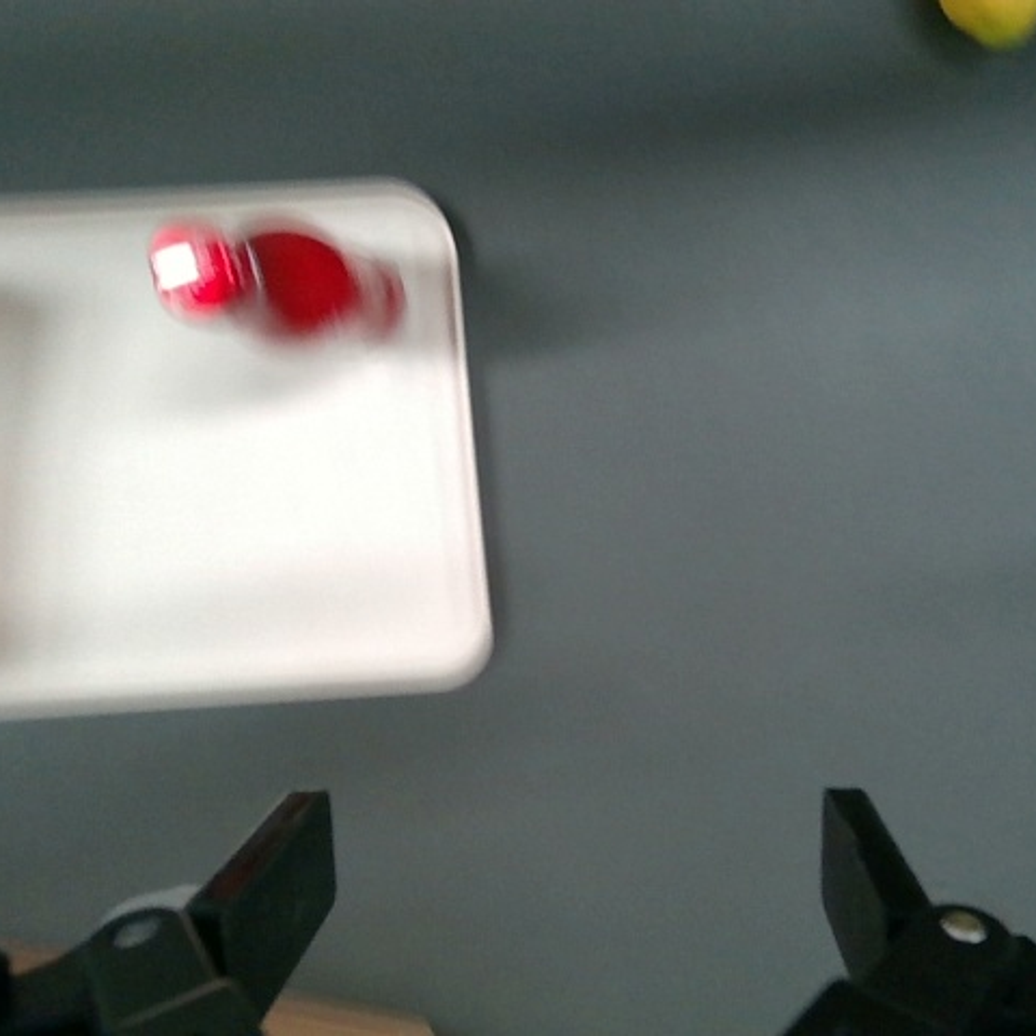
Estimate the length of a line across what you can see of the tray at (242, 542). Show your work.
Actual size ≈ 27.7 cm
Edge pixels: (185, 194), (208, 707)
Size in the image = sqrt((208 - 185)^2 + (707 - 194)^2) = 514 px
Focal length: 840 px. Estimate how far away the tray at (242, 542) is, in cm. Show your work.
Depth = focal length * actual size / size in the image = 840 * 27.7 / 514 = 45.3 cm
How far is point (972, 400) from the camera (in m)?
0.460
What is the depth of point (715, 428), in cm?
45.7
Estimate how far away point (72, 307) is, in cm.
43.1
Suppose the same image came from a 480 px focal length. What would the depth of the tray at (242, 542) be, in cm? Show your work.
Depth = focal length * actual size / size in the image = 480 * 27.7 / 514 = 25.9 cm
